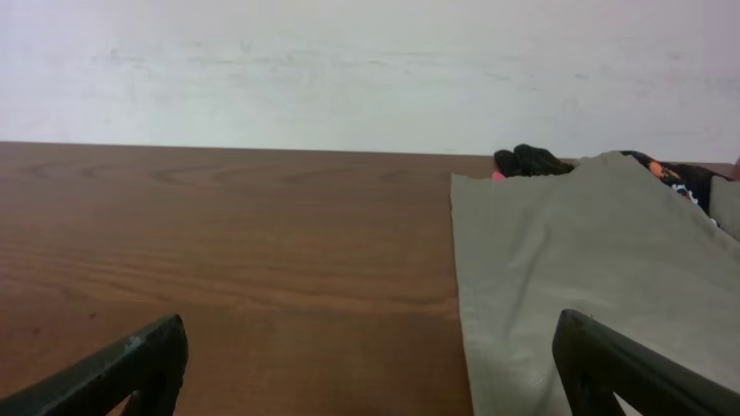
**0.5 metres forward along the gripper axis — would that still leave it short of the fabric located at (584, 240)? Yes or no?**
no

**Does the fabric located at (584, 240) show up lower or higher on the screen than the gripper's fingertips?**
higher

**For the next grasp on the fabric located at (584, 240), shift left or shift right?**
right

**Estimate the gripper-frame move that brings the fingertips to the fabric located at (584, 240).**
right 0.218 metres, down 0.116 metres, forward 0.257 metres

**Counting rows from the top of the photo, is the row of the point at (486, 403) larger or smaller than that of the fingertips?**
larger

